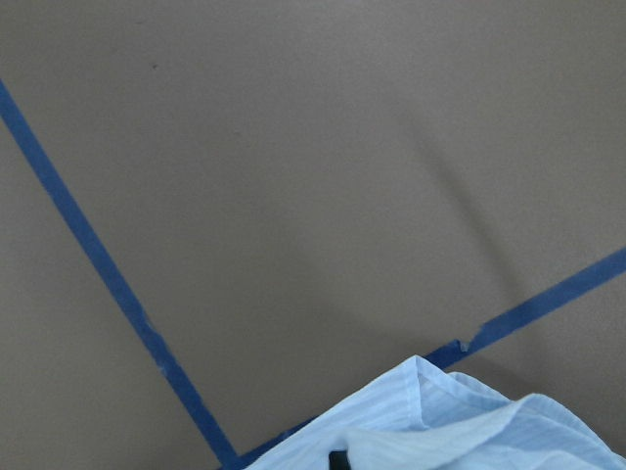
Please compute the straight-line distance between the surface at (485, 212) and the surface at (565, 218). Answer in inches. Taking depth into account, the surface at (485, 212) and the surface at (565, 218) are 1.3 in apart.
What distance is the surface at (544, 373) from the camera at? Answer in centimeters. The camera is separated from the surface at (544, 373) by 20.0 cm.
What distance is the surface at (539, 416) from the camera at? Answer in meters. The range from the camera to the surface at (539, 416) is 0.189 m.
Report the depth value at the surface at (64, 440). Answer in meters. In camera coordinates, the surface at (64, 440) has a depth of 0.227 m.
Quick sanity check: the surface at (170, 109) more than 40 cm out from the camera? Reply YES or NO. NO.
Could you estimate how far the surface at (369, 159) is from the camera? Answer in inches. Measured from the camera, the surface at (369, 159) is 8.0 in away.
